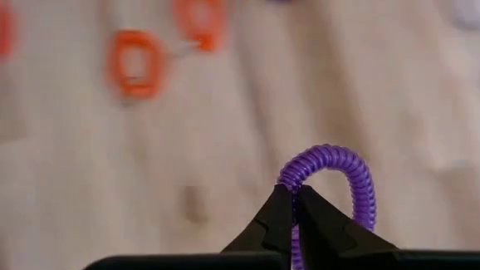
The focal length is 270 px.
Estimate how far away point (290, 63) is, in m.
0.226
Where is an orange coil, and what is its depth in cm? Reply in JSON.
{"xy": [129, 38], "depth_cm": 22.1}
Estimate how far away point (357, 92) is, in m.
0.225
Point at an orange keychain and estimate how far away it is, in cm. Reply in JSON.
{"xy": [205, 34], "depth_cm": 22.7}
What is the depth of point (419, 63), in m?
0.226
